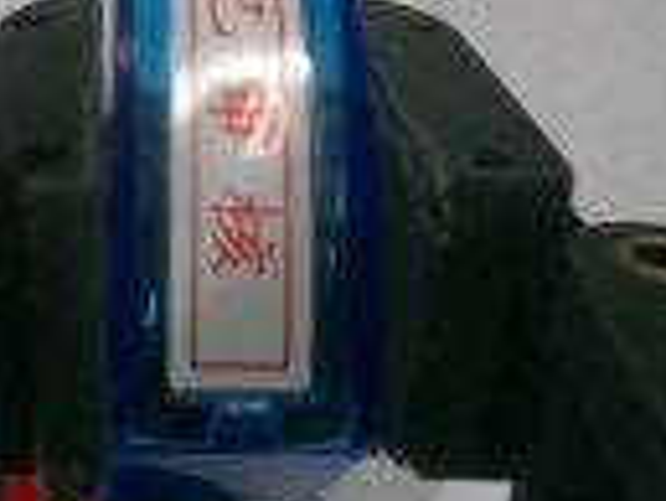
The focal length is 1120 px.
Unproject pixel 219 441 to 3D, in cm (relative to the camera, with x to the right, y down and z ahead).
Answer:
(-1.0, 1.6, 9.7)

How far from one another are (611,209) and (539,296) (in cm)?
10.5

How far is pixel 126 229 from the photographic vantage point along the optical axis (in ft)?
0.312

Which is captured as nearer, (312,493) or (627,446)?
(627,446)

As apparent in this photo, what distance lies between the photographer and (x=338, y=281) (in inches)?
3.86

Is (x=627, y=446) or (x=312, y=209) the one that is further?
(x=312, y=209)

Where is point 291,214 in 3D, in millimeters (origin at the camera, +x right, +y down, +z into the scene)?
(-4, -3, 97)

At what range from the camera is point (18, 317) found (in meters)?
0.087

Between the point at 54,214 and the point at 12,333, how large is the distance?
0.037ft

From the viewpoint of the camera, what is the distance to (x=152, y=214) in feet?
0.313

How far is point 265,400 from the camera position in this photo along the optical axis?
0.097 meters

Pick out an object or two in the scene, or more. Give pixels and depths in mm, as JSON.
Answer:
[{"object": "blue stamp", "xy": [234, 183], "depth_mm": 96}]

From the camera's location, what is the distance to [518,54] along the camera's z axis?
0.199 meters

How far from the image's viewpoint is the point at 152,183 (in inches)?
3.76

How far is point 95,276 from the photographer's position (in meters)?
0.086
